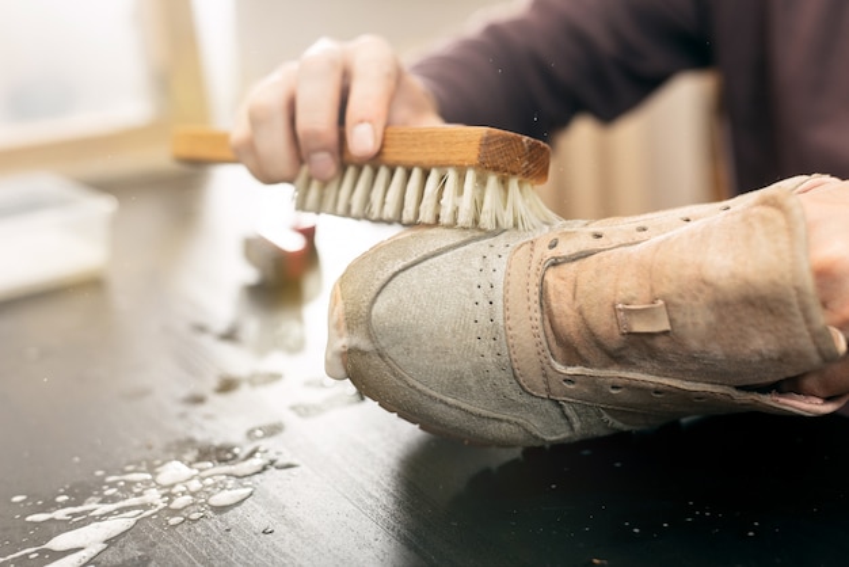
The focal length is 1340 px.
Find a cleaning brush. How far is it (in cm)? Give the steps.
Position in the image: (419, 178)
Opposite edges: (172, 153), (544, 181)
Span in the image = sqrt((544 - 172)^2 + (181 - 153)^2) = 373 px
Physical span: about 17.5 cm
Distance = focal length * physical span / span in the image = 1340 * 17.5 / 373 = 62.9 cm
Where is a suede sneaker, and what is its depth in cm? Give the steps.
Position in the image: (586, 323)
Opposite edges: (330, 343), (818, 303)
Span in the image = sqrt((818 - 330)^2 + (343 - 303)^2) = 490 px
Physical span: about 21.2 cm
Distance = focal length * physical span / span in the image = 1340 * 21.2 / 490 = 58.0 cm
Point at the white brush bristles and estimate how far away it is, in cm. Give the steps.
Position in the image: (427, 198)
Opposite edges: (294, 185), (558, 217)
Span in the image = sqrt((558 - 294)^2 + (217 - 185)^2) = 266 px
Physical span: about 12.5 cm
Distance = focal length * physical span / span in the image = 1340 * 12.5 / 266 = 63.0 cm
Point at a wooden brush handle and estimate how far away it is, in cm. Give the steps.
Position in the image: (407, 148)
Opposite edges: (174, 143), (548, 153)
Span in the image = sqrt((548 - 174)^2 + (153 - 143)^2) = 374 px
Physical span: about 17.5 cm
Distance = focal length * physical span / span in the image = 1340 * 17.5 / 374 = 62.7 cm
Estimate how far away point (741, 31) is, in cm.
89.6
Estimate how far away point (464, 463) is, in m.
0.622
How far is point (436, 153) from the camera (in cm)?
62.9
